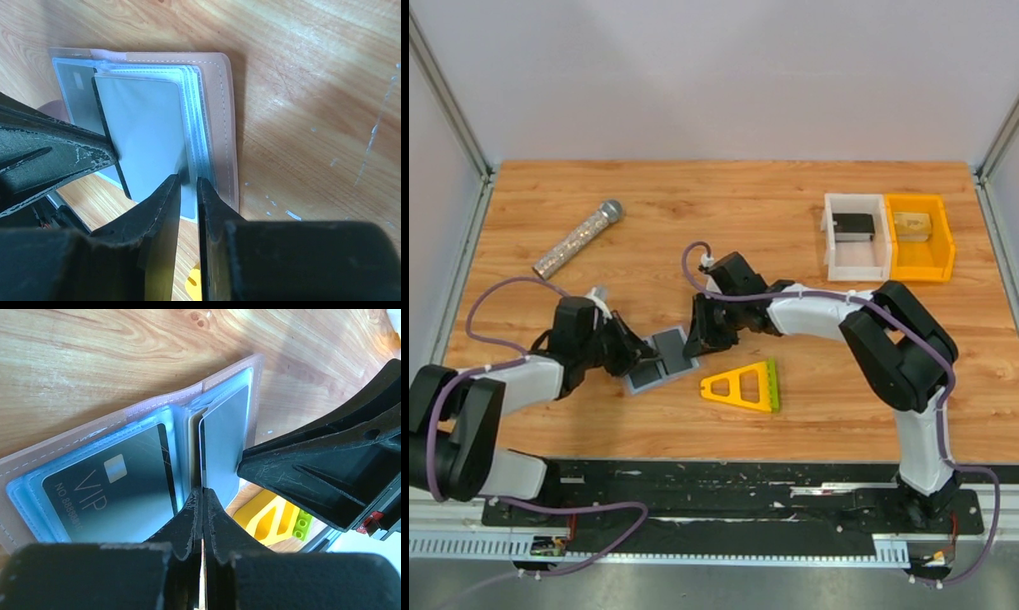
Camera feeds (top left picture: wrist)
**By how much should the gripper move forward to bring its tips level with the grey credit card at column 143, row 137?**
roughly 0.021 meters

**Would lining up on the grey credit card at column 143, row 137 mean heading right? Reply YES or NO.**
NO

